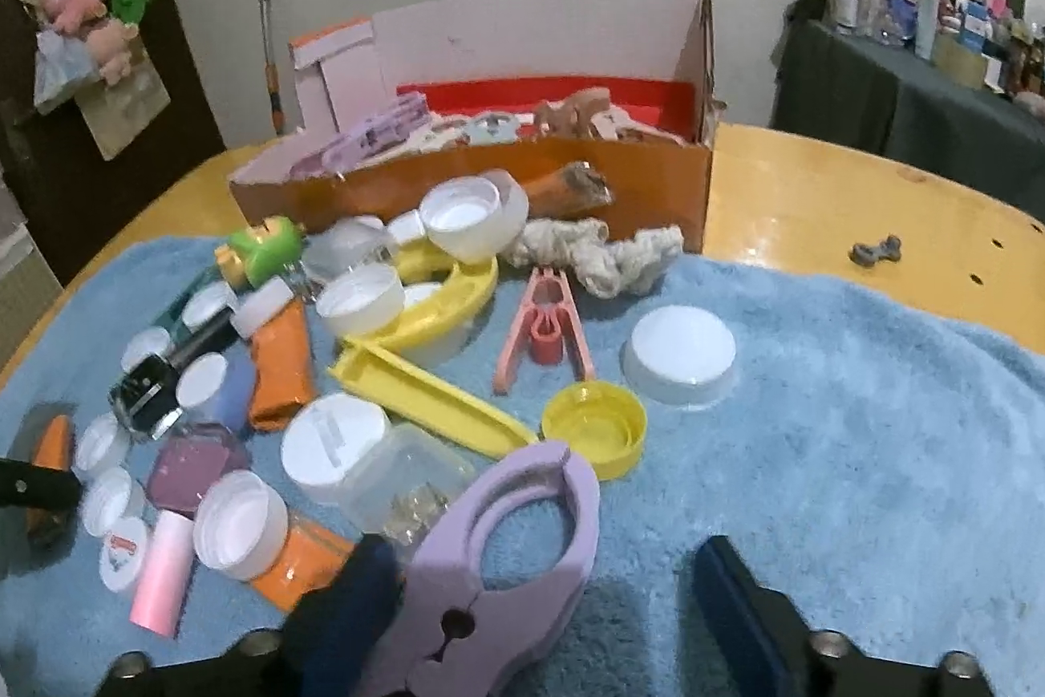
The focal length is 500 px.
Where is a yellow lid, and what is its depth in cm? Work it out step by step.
Location: (601, 420)
Opposite edges: (559, 393), (641, 455)
Apparent size = √((641 − 559)² + (455 − 393)²) = 103 px
Real size ≈ 3.1 cm
Distance from the camera = focal length × real size / apparent size = 500 × 3.1 / 103 = 15.0 cm
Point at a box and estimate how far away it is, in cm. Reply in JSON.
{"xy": [516, 47], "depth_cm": 31.3}
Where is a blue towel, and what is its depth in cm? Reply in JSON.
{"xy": [904, 471], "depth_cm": 12.7}
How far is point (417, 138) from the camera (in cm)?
27.1
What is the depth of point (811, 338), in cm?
16.6
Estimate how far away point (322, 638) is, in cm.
7.4
